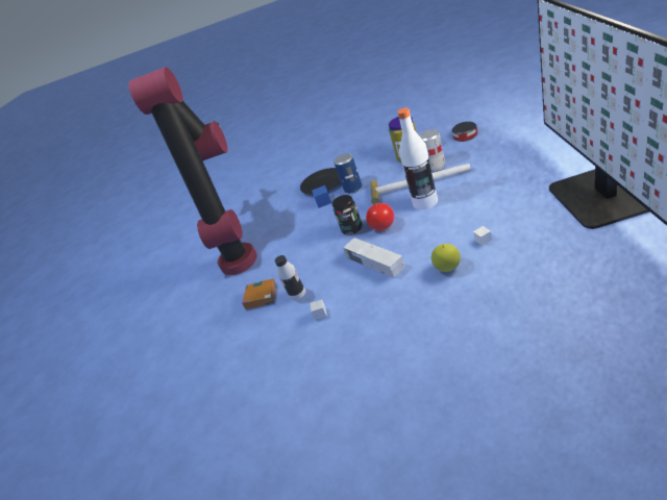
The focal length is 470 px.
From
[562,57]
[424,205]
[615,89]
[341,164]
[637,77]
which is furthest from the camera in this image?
[341,164]

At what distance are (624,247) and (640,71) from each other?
0.382 metres

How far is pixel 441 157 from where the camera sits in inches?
59.78

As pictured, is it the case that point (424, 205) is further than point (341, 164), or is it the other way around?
point (341, 164)

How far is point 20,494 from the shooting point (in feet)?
3.505

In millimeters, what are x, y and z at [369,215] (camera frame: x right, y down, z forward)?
(103, -100, 1359)

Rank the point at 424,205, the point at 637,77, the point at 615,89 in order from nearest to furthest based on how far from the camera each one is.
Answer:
the point at 637,77 < the point at 615,89 < the point at 424,205

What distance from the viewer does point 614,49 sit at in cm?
93.5

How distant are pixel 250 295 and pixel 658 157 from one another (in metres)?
0.991

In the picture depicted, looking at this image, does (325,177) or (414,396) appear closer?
(414,396)

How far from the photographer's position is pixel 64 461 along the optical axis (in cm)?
110.0

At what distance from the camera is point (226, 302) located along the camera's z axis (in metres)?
1.365

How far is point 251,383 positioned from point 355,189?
2.499 feet

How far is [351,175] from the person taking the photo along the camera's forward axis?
1.562 meters

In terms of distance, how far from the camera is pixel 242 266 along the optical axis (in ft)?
4.725

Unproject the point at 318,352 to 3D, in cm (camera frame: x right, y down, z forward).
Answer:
(-3.5, 24.1, 110.9)

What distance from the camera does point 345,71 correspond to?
261.0 centimetres

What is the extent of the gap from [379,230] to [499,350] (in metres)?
0.535

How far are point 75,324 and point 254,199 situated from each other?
73.8cm

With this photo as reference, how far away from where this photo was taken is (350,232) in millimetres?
1413

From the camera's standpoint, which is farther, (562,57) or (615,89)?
(562,57)

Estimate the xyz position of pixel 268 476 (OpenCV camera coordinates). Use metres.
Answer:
(-0.125, 0.436, 0.909)

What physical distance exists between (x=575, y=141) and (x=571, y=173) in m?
0.123
